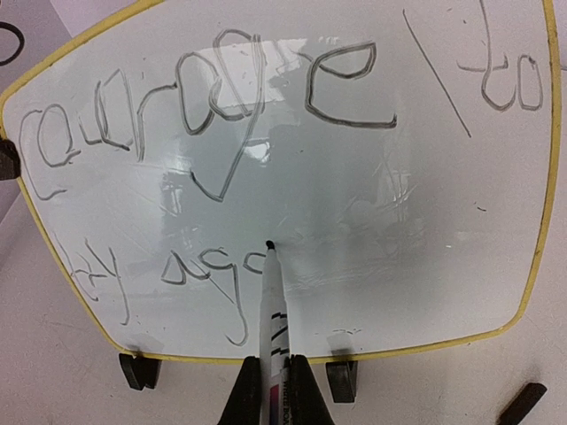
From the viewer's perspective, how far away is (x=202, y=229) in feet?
0.474

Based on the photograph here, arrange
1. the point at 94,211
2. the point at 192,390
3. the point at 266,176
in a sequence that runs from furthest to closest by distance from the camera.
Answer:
the point at 192,390, the point at 94,211, the point at 266,176

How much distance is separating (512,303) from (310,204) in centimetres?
14.0

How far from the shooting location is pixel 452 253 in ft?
0.431

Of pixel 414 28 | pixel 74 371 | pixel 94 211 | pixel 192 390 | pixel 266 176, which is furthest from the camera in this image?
pixel 74 371

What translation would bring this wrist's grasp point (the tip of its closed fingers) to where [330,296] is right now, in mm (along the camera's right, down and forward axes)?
(26, -8, 59)

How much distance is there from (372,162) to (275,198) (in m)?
0.044

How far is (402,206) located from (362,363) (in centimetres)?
12.1

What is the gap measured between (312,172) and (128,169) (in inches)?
3.44

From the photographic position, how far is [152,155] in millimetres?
130

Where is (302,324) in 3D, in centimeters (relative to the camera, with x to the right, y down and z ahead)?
(1.5, 6.4, 16.6)

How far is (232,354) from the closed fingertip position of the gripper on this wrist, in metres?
0.106

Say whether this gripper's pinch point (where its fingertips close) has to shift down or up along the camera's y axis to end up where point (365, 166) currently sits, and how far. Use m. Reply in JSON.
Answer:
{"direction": "up", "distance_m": 0.070}

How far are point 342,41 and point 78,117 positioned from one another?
127mm

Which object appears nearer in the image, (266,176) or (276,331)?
(276,331)

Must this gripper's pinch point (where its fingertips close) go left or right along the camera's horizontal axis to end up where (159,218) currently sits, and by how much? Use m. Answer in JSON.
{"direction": "left", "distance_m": 0.061}

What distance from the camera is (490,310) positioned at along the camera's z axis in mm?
145

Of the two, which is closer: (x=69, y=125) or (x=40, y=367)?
(x=69, y=125)

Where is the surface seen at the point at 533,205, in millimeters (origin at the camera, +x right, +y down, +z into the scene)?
(126, -3, 113)

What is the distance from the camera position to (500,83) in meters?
0.093

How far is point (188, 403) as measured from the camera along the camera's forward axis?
195mm

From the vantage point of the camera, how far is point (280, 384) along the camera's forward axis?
79mm

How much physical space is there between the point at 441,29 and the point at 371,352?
0.176 m

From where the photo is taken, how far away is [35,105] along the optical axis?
125 millimetres

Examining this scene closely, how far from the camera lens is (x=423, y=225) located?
12.7cm

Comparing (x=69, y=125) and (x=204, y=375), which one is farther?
(x=204, y=375)

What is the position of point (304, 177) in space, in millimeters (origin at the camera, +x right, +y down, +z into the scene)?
(12, -15, 125)
